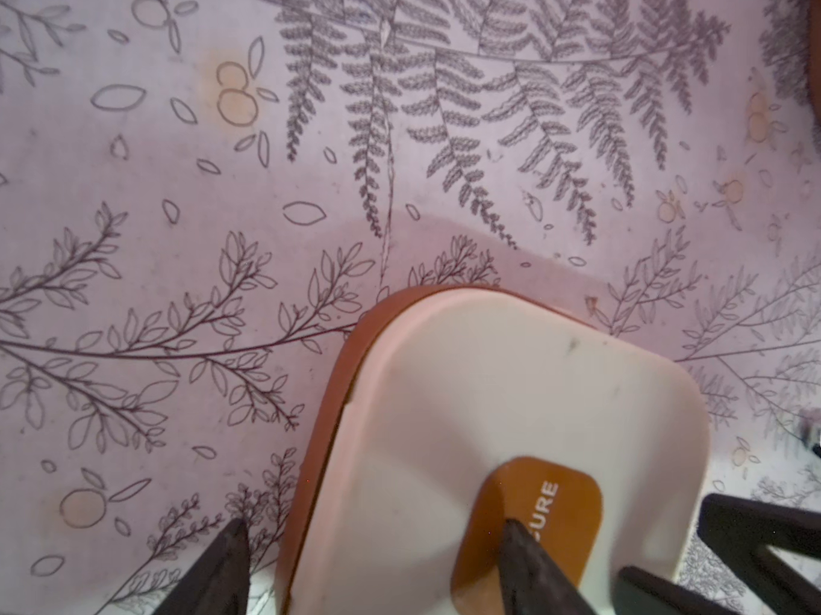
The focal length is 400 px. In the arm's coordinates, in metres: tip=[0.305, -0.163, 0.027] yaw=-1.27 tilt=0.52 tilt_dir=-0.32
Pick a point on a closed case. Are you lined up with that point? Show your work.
Closed case: pixel (501, 399)
Spot straight below the gripper: (378, 532)
Offset right in the image ≈ 0.025 m
Offset up in the image ≈ 0.031 m
Image right, in the arm's axes = (cos(yaw), sin(yaw)) = (cos(-1.27), sin(-1.27)) = (0.296, -0.955)
Image up, in the arm's axes = (-sin(yaw), cos(yaw)) = (0.955, 0.296)
Move = offset right · image right + offset up · image up = 0.025 · (0.296, -0.955) + 0.031 · (0.955, 0.296) = (0.037, -0.015) m
New position = tip + move = (0.305, -0.163) + (0.037, -0.015) = (0.342, -0.178) m
Length of the move = √(0.037² + (-0.015)²) = 0.040 m
Lined up (within 0.02 m)? 0.040 ≥ 0.02, so no
